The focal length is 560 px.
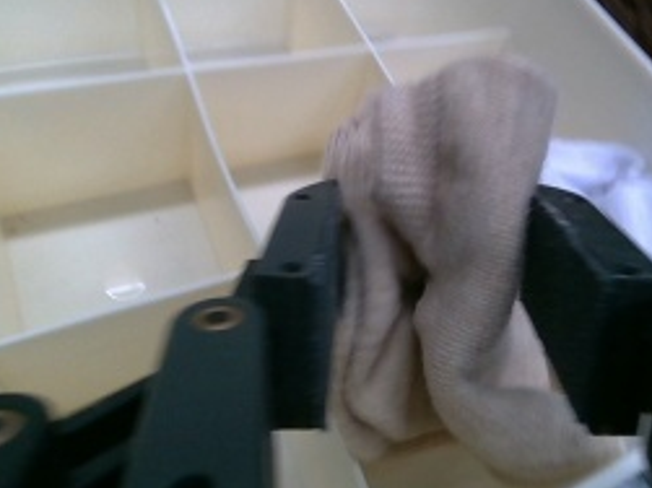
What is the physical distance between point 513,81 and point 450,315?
1.54 inches

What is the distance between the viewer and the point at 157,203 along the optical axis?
184 millimetres

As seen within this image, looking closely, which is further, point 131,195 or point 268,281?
point 131,195

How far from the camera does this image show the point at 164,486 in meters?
0.044

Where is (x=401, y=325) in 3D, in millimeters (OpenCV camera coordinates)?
(13, 14, 96)

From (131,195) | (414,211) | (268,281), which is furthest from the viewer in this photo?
(131,195)

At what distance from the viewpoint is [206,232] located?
0.183 m

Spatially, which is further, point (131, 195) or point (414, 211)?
point (131, 195)

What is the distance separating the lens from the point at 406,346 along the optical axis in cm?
9.6

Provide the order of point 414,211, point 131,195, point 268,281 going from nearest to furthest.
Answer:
point 268,281
point 414,211
point 131,195

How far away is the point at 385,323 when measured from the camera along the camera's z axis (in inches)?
3.71

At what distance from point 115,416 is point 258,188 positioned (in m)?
0.137

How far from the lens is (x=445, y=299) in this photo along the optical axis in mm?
91

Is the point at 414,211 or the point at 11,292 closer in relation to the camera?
the point at 414,211

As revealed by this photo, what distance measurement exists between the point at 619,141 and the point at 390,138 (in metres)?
0.106

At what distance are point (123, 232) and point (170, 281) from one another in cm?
2.2

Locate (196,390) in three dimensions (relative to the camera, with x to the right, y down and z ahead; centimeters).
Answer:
(-1.2, 1.4, 5.4)

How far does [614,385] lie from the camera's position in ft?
0.224

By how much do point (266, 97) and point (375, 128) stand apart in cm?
8.6

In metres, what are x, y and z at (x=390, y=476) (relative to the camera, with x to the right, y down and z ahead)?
(0.017, 0.058, 0.143)

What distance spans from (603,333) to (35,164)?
0.494 ft

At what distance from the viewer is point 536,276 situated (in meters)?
0.084

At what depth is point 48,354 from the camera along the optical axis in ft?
0.385
